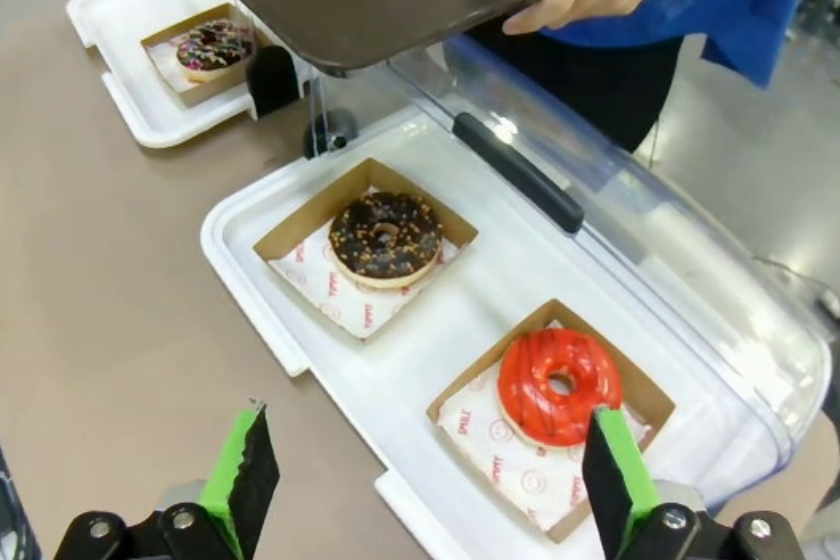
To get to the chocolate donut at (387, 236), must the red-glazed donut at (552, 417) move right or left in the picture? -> left
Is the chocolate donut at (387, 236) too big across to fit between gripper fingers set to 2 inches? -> yep
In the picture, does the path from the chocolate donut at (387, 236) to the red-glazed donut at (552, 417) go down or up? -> down
